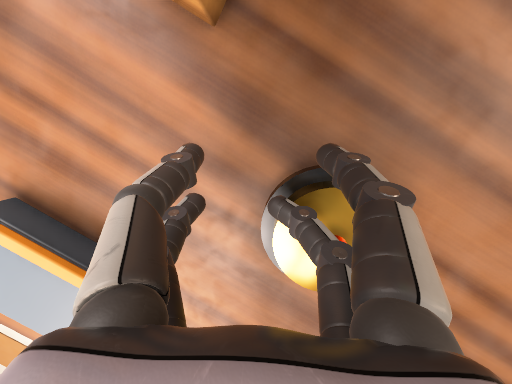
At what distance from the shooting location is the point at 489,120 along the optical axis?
0.149 meters

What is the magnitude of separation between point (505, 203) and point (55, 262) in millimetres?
378

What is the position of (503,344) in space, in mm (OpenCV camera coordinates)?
(240, 148, 198)

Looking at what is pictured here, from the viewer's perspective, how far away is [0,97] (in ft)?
0.612

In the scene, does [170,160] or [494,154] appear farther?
[494,154]

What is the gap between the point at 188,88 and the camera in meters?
0.166

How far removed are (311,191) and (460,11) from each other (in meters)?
0.152

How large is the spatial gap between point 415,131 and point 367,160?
9.1cm

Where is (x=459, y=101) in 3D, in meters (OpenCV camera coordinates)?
(0.147, -0.066, 0.148)

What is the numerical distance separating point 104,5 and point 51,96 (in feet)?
0.298

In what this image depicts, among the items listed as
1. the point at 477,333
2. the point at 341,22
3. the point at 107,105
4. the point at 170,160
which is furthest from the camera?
the point at 477,333

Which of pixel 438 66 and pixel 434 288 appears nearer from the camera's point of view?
pixel 434 288

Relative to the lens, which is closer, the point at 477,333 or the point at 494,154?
the point at 494,154

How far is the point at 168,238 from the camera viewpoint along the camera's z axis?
0.360 feet

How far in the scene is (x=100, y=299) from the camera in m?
0.042

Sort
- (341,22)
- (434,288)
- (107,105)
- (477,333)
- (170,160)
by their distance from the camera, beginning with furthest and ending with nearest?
(477,333)
(107,105)
(341,22)
(170,160)
(434,288)

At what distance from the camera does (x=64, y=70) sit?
0.569 feet

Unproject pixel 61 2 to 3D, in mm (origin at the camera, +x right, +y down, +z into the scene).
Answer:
(-152, -148, 159)

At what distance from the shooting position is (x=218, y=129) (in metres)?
0.172

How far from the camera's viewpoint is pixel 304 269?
15.7 cm

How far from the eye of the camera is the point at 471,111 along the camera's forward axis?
149mm

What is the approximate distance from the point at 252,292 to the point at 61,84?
261mm

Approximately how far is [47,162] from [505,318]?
46.0 cm
